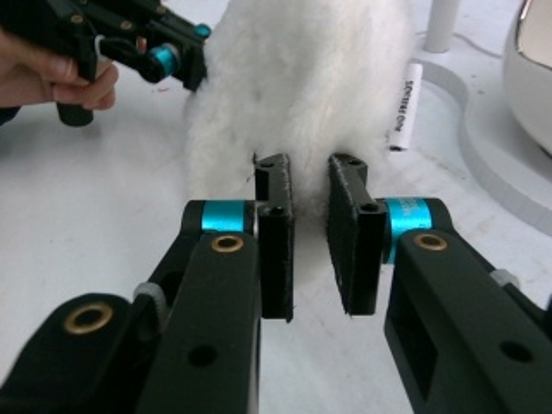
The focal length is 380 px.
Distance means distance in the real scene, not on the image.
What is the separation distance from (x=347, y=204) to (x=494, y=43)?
1.055ft

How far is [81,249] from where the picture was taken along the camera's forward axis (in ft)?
0.720

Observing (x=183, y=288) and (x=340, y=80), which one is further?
(x=340, y=80)

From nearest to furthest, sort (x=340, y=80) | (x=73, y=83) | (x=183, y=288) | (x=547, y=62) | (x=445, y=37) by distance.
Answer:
1. (x=183, y=288)
2. (x=340, y=80)
3. (x=547, y=62)
4. (x=73, y=83)
5. (x=445, y=37)

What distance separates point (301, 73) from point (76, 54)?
5.54 inches

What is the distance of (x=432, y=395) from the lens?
2.46 inches

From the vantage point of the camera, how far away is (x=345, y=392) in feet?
0.491

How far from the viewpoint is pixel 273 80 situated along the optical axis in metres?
0.125

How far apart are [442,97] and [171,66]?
19.6 centimetres

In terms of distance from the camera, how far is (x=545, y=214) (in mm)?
186

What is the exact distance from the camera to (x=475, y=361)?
0.155 ft

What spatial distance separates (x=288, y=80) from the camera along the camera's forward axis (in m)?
0.119

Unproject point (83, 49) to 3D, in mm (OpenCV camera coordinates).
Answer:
(-97, -80, 189)

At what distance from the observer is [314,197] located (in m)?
0.115

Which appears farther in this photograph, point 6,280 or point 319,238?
point 6,280

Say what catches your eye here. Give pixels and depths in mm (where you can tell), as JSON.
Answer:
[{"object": "sewn label", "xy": [402, 107]}, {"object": "fur", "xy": [301, 88], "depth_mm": 114}]

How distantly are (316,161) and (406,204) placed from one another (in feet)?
0.108

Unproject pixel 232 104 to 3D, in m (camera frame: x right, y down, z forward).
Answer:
(-0.017, -0.040, 0.147)
